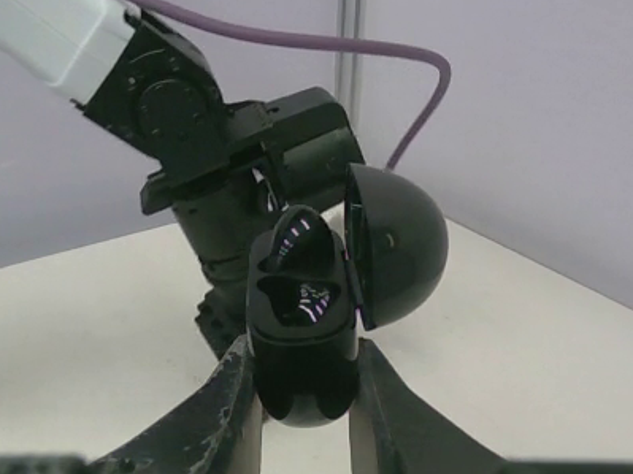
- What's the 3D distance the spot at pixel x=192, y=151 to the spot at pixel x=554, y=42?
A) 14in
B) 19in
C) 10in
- B)
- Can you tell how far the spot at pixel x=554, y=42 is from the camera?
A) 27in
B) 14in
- A)
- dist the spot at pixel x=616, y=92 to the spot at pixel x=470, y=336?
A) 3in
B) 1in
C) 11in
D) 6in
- C)
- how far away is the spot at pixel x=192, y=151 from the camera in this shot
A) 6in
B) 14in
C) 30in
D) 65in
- B)
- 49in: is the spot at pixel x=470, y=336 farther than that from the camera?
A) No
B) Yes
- A)
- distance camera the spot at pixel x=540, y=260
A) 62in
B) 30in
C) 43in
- B)
